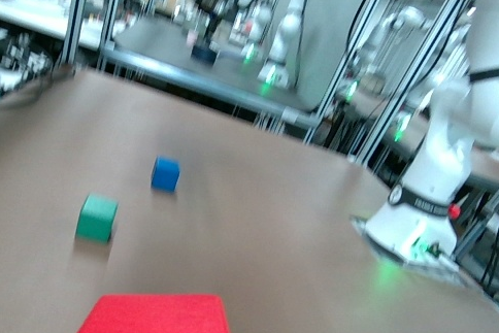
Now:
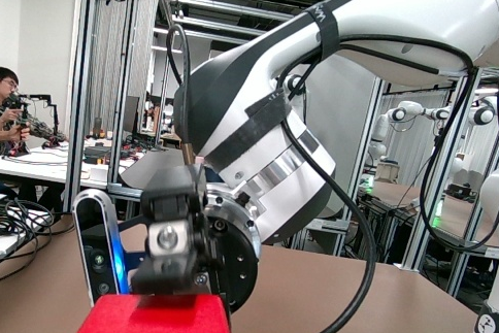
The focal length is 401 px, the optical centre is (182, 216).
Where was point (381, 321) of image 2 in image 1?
[324, 191]
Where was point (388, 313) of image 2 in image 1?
[330, 188]
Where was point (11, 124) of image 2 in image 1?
out of view
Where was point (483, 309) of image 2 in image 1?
[397, 184]
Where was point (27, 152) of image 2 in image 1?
out of view
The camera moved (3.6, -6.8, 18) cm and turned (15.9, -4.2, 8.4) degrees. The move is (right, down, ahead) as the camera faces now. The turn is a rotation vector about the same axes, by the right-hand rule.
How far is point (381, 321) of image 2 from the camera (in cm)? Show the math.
Same point in image 1: (324, 191)
Lens distortion: small
Corrected for the turn = (324, 191) rotated by (-15.9, 4.2, -8.4) degrees = (363, 280)
Parallax in y = 280 − 321 = -41 px
Pixels from centre = 280 − 216 = 64 px
Depth = (focal length × move down − pixels from centre × move ahead) ÷ parallax = (401 × (-6.8) − 64 × 18) ÷ (-41) = (-2726.8 − 1152) ÷ (-41) = -3878.8 ÷ (-41) = 94.6 cm
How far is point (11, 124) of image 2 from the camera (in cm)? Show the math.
Same point in image 1: out of view, so can't triangulate
Depth ≈ 260.9 cm
